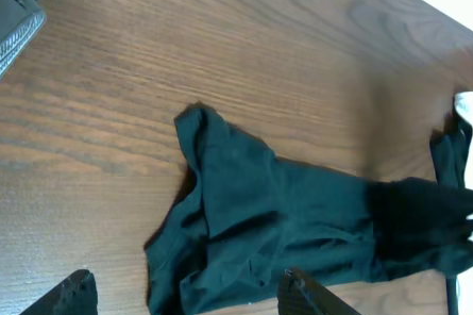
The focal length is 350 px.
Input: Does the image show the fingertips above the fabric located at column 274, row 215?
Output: Nope.
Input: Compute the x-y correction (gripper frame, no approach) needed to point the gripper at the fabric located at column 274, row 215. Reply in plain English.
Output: It's 96 millimeters right and 150 millimeters down.
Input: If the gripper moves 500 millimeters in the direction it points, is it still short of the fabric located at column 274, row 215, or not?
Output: Nope
